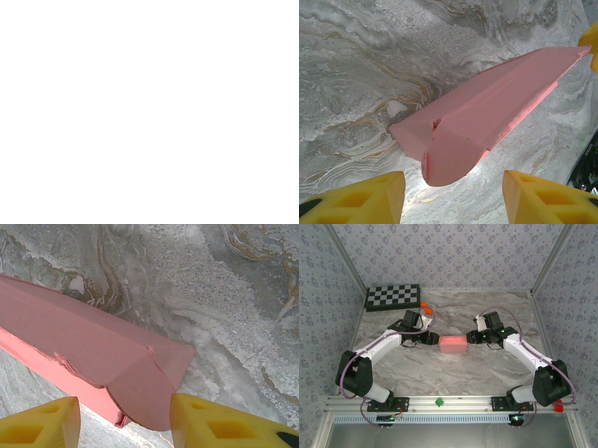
In the tool frame, the up-or-down offset from the tool line to the box at (56,334) is 1.1 centimetres up.
The lateral offset of the box at (56,334) from the gripper fingertips is 3.2 centimetres left.
In the pointing direction, the distance still to close between the jaws and the box at (56,334) is 3.4 centimetres.
